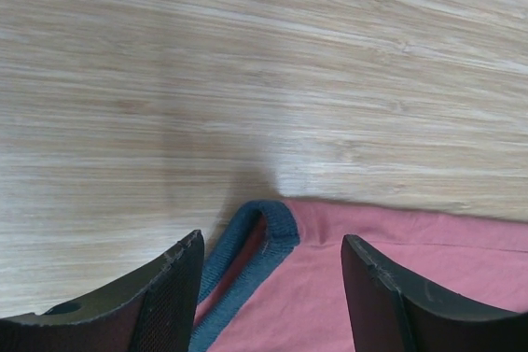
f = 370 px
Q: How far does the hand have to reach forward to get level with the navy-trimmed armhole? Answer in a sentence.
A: The gripper's remaining advance to be level with the navy-trimmed armhole is 1.0 cm.
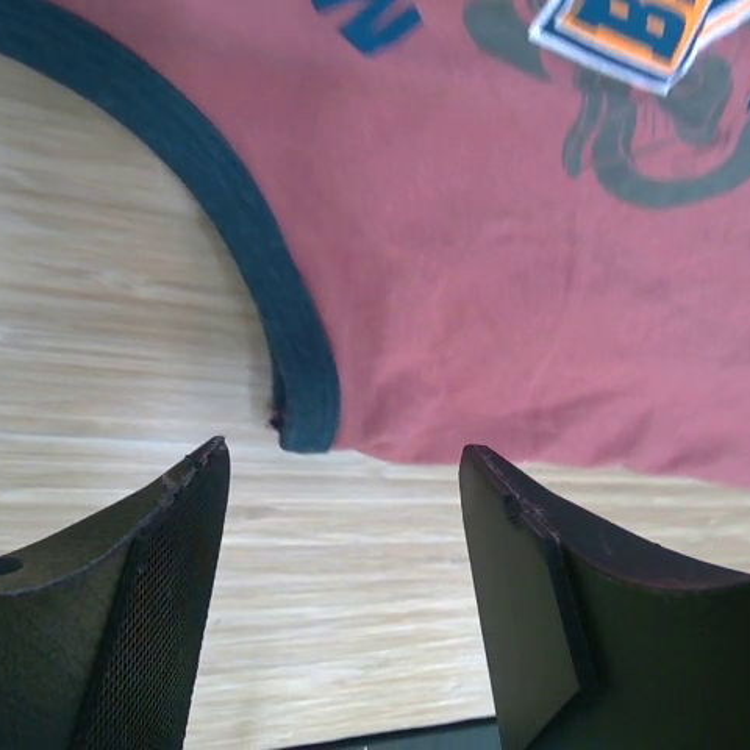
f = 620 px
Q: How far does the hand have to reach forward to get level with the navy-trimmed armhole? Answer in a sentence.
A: The gripper's remaining advance to be level with the navy-trimmed armhole is 7.8 cm.
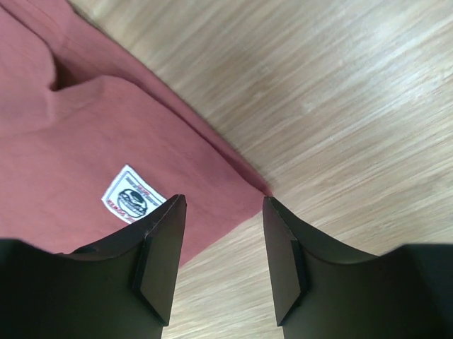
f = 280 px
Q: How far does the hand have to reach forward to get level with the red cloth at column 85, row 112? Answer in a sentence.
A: The gripper's remaining advance to be level with the red cloth is 5.8 cm.
